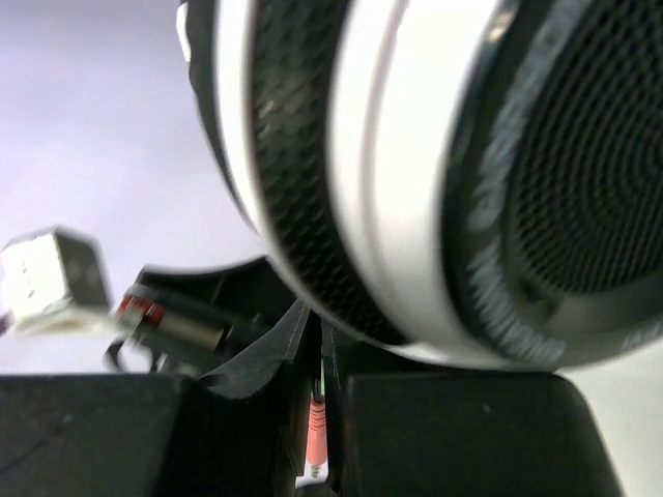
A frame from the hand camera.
> Which sits closer to the camera, point (176, 214) or point (252, 346), in this frame?
point (252, 346)
> quick q: point (238, 293) farther from cam than point (169, 172)? (yes/no)
No
> What distance is point (176, 216) from the camera at in meters?
0.658
> How far does the camera sit from point (34, 226) in meters?
0.598
> Depth estimate for point (62, 136), please. Report lengths in meters.
0.614
